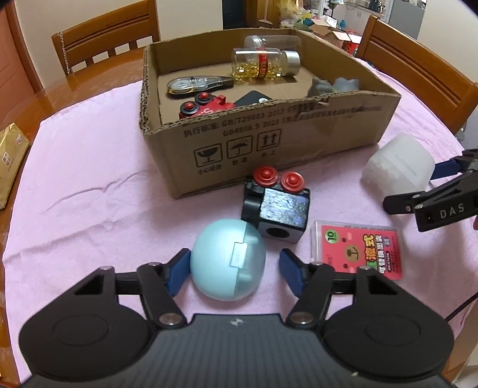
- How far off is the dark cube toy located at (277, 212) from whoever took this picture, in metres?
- Around 0.154 metres
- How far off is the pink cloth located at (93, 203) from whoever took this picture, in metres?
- Around 0.186 metres
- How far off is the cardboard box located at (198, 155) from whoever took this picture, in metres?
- Around 0.155 metres
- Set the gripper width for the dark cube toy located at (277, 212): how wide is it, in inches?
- Around 1.9 inches
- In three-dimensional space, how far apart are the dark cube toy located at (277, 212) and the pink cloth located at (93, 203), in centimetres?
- Around 17.2 centimetres
